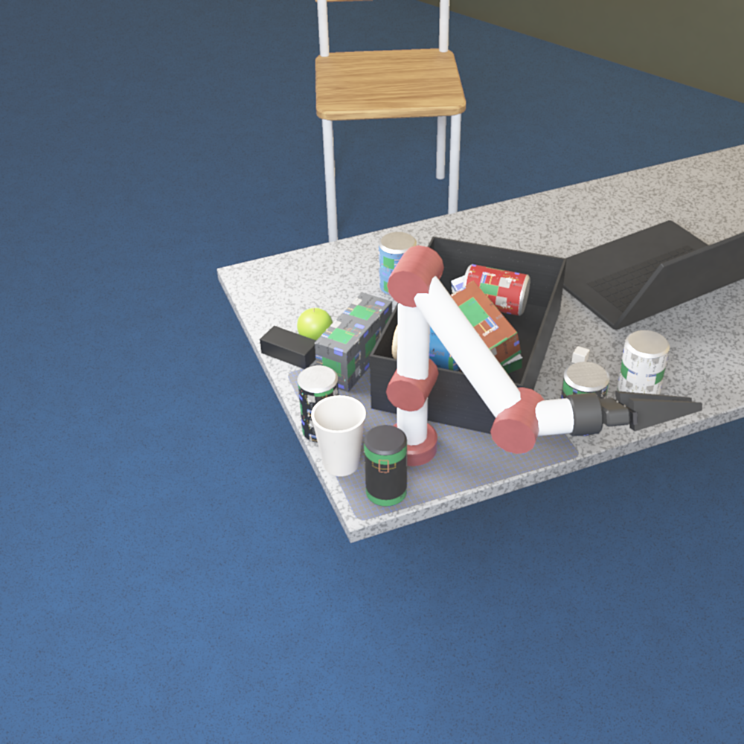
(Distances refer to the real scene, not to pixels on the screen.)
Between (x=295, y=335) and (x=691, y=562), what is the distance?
1.07 metres

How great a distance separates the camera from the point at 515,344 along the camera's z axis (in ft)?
5.82

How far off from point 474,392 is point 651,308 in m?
0.46

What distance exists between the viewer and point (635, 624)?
2219 mm

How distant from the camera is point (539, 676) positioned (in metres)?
2.13

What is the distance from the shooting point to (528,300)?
2045 millimetres

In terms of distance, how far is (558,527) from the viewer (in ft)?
7.96

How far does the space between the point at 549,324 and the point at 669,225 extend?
1.690 feet

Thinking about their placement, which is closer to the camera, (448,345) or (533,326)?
(448,345)

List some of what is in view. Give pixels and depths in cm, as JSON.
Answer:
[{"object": "laptop", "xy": [636, 260], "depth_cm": 214.0}]

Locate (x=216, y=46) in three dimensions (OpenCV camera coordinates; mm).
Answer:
(-671, -1407, 4537)

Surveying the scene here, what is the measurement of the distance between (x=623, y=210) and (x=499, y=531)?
0.78m

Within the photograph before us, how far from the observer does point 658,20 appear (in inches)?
161.64

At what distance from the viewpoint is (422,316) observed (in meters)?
1.54

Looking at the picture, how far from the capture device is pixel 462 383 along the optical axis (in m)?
1.73

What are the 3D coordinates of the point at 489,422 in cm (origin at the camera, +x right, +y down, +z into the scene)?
(19.7, 8.4, 176.2)

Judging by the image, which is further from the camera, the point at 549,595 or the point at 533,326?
the point at 549,595

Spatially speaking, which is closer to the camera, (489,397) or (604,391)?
(489,397)
